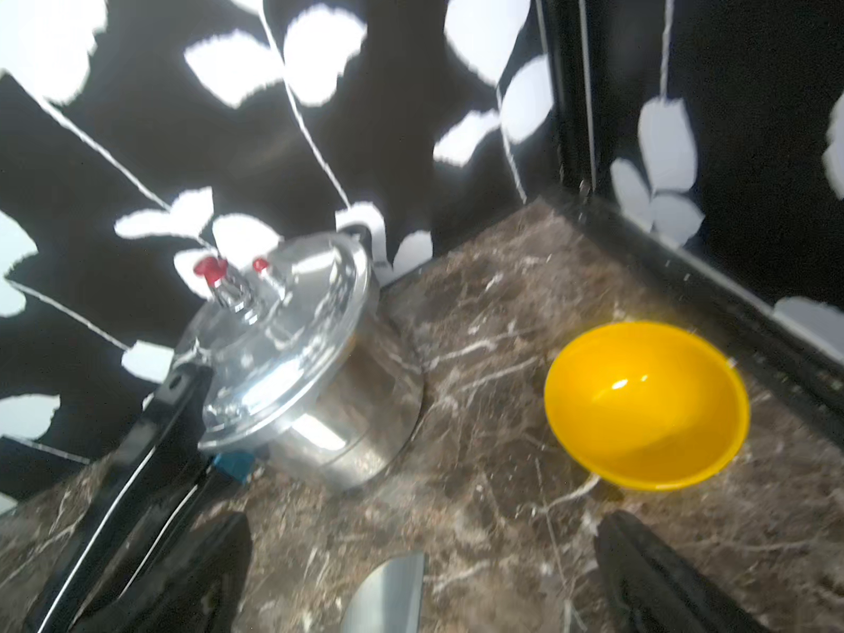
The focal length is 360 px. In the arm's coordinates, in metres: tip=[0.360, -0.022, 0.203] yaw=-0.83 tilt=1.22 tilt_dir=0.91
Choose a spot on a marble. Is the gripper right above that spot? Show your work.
Marble: pixel (790, 528)
Where the gripper would land: (546, 604)
Gap right in the picture ≈ 0.145 m
Gap up in the picture ≈ 0.028 m
Picture right, in the arm's axes = (cos(yaw), sin(yaw)) = (cos(-0.83), sin(-0.83)) = (0.675, -0.738)
Picture up, in the arm's axes = (-sin(yaw), cos(yaw)) = (0.738, 0.675)
Move = gap right × picture right + gap up × picture up = 0.145 × (0.675, -0.738) + 0.028 × (0.738, 0.675) = (0.119, -0.088) m
Target = tip + move = (0.360, -0.022) + (0.119, -0.088) = (0.479, -0.110) m
Length of the move = √(0.119² + (-0.088)²) = 0.148 m
Lined up (within 0.02 m)? 0.148 ≥ 0.02, so no
